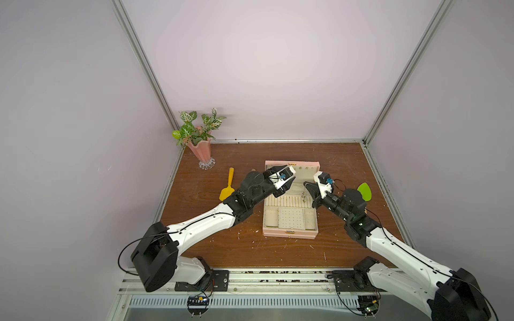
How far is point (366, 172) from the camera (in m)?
1.09
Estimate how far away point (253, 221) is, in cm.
90.9
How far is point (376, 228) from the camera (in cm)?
57.3
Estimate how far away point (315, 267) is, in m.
0.79
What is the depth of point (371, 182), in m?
1.05
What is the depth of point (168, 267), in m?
0.43
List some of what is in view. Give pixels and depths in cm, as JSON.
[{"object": "plant in pink vase", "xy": [194, 134], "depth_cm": 96.6}]
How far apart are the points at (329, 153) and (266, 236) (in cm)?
62.9
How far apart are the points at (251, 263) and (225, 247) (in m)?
0.14
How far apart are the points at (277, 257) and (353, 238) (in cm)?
35.0
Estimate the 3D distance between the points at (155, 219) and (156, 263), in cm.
64.0
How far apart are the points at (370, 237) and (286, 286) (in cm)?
39.4
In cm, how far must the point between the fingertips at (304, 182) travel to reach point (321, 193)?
10.4
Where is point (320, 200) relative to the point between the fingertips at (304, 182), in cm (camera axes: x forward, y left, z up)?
-8.6, -3.7, -5.4
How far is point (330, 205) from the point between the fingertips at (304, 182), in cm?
13.6
